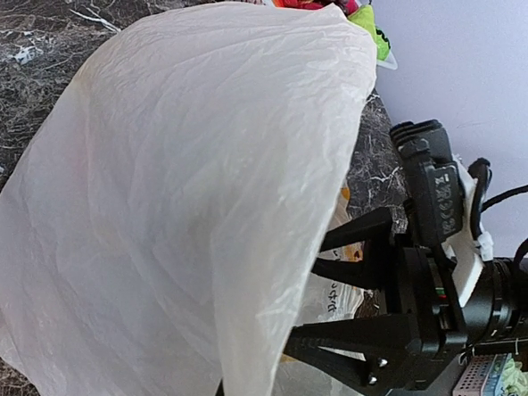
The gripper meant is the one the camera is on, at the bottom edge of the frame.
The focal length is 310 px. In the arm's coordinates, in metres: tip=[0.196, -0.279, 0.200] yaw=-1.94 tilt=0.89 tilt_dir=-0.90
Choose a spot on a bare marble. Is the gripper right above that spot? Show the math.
Bare marble: pixel (21, 49)
Going straight down, the gripper lands at: (127, 335)
Error right in the image ≈ -0.165 m
Error up in the image ≈ 0.278 m
Image right, in the arm's axes = (cos(yaw), sin(yaw)) = (cos(-1.94), sin(-1.94)) = (-0.361, -0.933)
Image up, in the arm's axes = (-sin(yaw), cos(yaw)) = (0.933, -0.361)
Move = error right × image right + error up × image up = -0.165 × (-0.361, -0.933) + 0.278 × (0.933, -0.361) = (0.319, 0.054) m
Goal = tip + move = (0.196, -0.279) + (0.319, 0.054) = (0.515, -0.225) m
Distance to move = √(0.319² + 0.054²) = 0.324 m
Lined up (within 0.02 m)? 0.324 ≥ 0.02, so no
